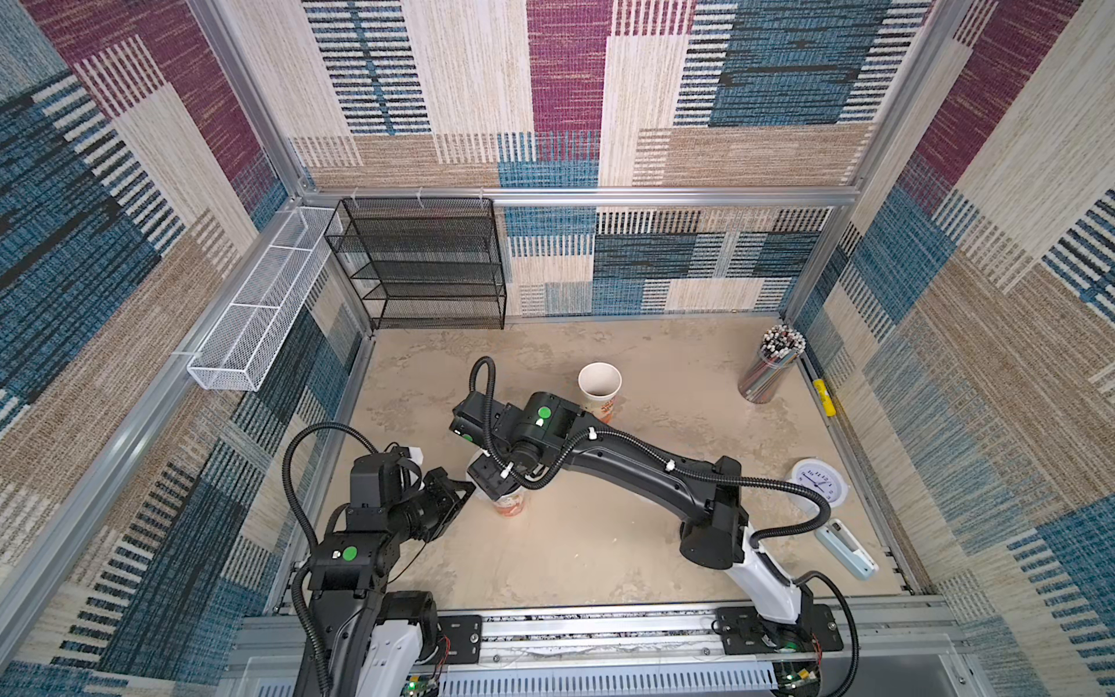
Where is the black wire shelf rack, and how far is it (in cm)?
(414, 262), 112.5 cm
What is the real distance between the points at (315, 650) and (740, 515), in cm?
50.1
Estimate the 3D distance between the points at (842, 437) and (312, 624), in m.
1.103
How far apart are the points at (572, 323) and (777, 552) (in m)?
0.723
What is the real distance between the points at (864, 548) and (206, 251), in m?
1.259
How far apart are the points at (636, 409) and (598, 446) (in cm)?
55.7
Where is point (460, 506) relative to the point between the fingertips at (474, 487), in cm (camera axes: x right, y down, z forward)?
-0.4, 0.7, -7.9
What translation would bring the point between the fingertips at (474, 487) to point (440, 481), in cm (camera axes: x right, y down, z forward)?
-3.1, -3.5, -9.5
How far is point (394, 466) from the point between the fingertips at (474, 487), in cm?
19.8
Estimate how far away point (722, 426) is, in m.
1.015
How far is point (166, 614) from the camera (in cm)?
63.2
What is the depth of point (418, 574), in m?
0.822
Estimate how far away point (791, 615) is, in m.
0.621
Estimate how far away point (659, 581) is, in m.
0.812
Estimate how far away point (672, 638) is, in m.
0.761
